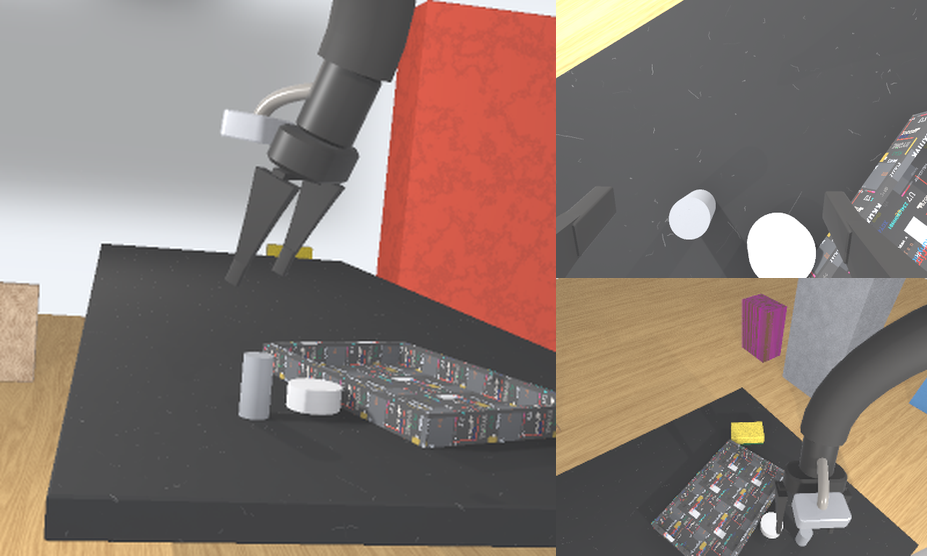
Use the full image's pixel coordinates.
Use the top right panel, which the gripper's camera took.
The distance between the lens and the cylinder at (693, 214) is 17.4 cm.
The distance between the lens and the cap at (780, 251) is 20.5 cm.
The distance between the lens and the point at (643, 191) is 22.7 cm.
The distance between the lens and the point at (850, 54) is 24.2 cm.
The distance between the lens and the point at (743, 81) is 23.7 cm.
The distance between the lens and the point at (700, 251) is 22.4 cm.
